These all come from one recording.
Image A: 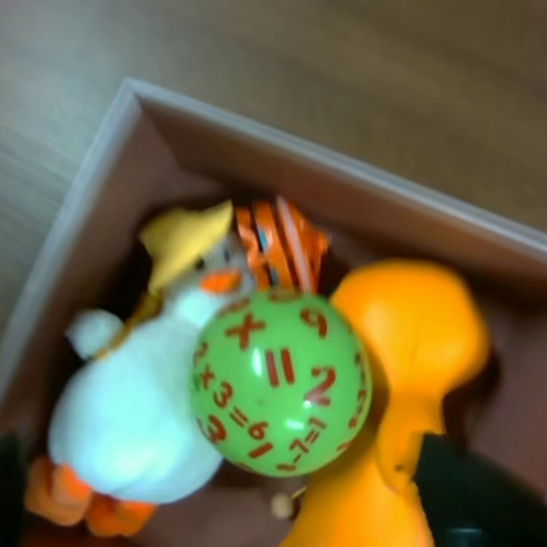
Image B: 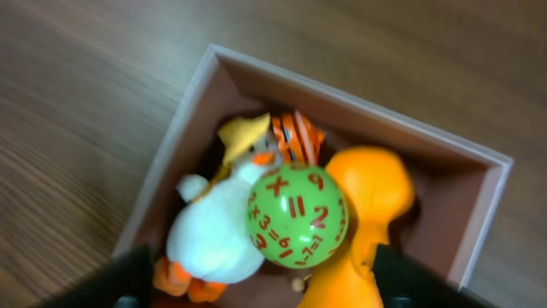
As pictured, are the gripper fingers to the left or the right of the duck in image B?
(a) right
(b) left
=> b
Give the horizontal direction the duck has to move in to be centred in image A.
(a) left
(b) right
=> a
